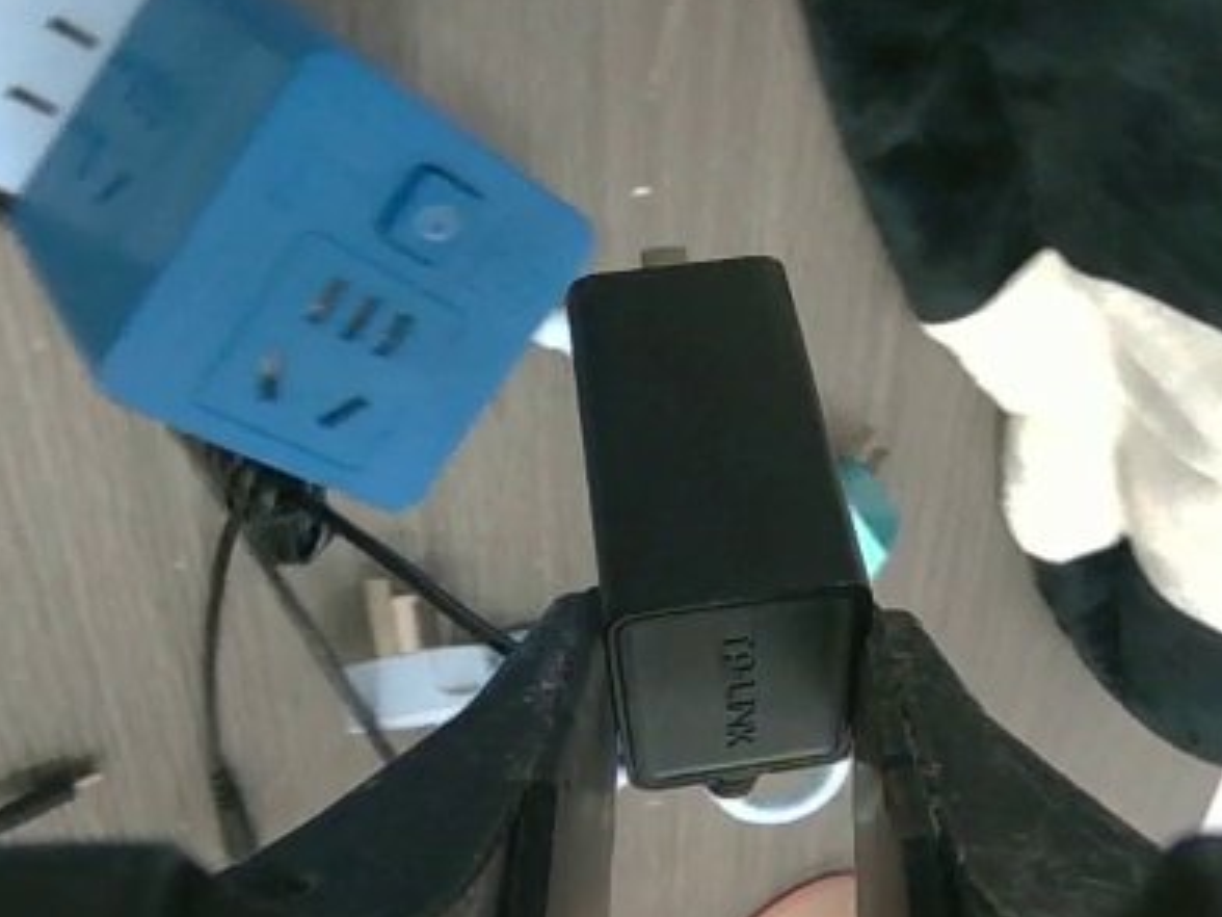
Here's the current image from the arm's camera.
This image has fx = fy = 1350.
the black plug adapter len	5.6 centimeters
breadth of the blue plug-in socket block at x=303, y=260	7.8 centimeters
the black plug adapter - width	2.4 centimeters
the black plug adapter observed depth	12.5 centimeters
